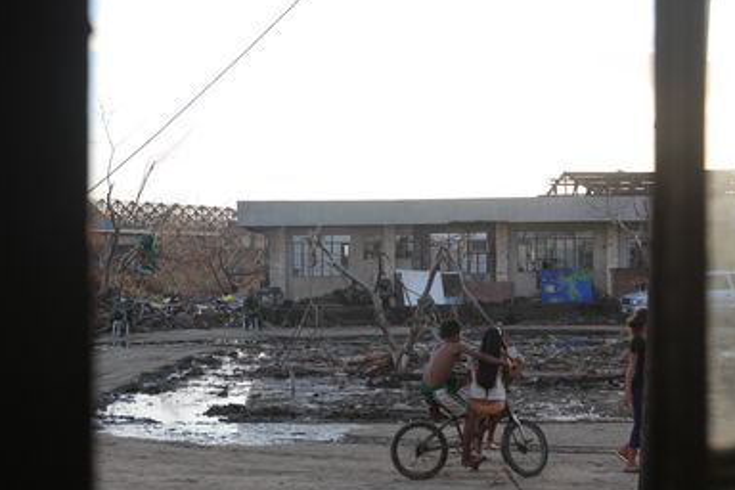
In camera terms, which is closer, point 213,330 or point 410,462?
point 410,462

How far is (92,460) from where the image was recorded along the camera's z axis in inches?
47.1

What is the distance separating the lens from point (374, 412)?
44.6ft

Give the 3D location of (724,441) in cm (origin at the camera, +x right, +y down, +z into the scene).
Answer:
(58, 32, 146)

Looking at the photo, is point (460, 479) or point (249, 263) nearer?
point (460, 479)

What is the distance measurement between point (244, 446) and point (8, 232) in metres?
10.1

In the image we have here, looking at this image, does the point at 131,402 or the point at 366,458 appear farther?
the point at 131,402

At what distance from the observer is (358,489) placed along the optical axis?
331 inches

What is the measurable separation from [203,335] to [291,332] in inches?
116

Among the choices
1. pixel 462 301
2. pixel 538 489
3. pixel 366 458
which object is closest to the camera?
pixel 538 489

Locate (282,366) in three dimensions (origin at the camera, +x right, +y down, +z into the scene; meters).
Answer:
(-1.96, 2.79, 20.46)

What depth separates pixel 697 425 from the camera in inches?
54.8

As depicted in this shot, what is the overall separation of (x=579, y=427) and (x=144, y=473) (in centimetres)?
609

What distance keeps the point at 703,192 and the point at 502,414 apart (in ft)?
25.6

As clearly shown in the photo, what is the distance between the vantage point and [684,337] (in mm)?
1385

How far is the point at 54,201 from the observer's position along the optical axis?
1.18 meters

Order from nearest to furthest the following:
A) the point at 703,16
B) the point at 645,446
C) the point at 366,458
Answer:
the point at 703,16 < the point at 645,446 < the point at 366,458

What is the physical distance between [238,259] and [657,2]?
42.3 m

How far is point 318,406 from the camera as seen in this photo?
1437 cm

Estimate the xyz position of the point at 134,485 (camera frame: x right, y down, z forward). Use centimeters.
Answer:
(-225, 232, 859)

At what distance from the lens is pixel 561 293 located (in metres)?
35.2

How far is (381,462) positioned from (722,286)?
331 inches

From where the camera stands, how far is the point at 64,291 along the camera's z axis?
1188 mm
